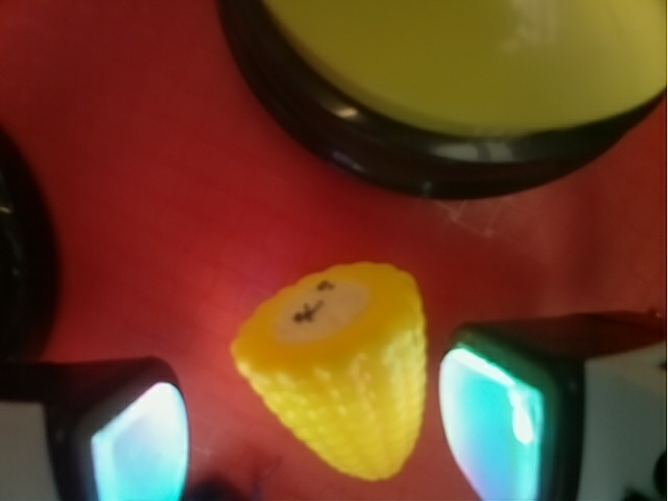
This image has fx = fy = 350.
[request] Find the distance between the spot at (572, 231) and the camera.
[reply] 0.068 m
[request] Find the distance between the spot at (15, 239) and the camera.
[reply] 0.070 m
[request] Find the distance between the spot at (30, 269) and the camera.
[reply] 0.073 m
[request] Find the distance between the spot at (614, 238) and the camera.
[reply] 0.068 m
[request] Find the distance between the spot at (430, 271) and the camera.
[reply] 0.072 m
[request] Find the distance between the spot at (26, 65) and the camera.
[reply] 0.071 m
